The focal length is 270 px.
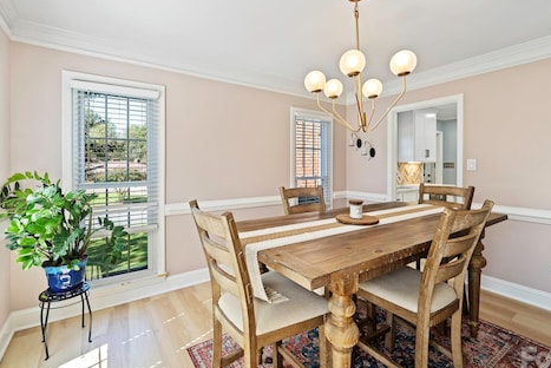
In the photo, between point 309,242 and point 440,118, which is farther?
point 440,118

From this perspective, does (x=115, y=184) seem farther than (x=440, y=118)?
No

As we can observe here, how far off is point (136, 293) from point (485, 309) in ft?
10.5

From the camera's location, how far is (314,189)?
2530 mm

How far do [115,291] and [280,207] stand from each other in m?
2.01

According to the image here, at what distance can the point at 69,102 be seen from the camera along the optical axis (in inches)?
86.6

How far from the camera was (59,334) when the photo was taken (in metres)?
2.11

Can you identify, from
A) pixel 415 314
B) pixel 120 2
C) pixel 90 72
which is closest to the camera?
pixel 415 314

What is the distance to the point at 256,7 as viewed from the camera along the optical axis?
6.00 ft

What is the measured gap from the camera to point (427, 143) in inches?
183

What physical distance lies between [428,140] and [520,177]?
6.86 feet

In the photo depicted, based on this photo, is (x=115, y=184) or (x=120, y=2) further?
(x=115, y=184)

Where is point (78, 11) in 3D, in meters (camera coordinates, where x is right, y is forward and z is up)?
(-1.44, 1.84, 1.26)

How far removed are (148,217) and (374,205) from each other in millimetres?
2194

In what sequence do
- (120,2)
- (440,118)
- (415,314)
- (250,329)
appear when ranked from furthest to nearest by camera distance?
1. (440,118)
2. (120,2)
3. (415,314)
4. (250,329)

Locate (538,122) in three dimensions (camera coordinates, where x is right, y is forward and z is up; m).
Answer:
(2.39, 2.55, 0.58)

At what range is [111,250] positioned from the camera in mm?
1920

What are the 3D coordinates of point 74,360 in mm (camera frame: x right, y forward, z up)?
(-1337, 1849, -1160)

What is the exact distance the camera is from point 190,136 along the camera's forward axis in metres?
2.85

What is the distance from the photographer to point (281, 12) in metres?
1.89

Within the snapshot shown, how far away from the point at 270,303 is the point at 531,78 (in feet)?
10.1

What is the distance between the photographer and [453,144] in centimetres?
606

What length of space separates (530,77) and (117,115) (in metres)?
3.85
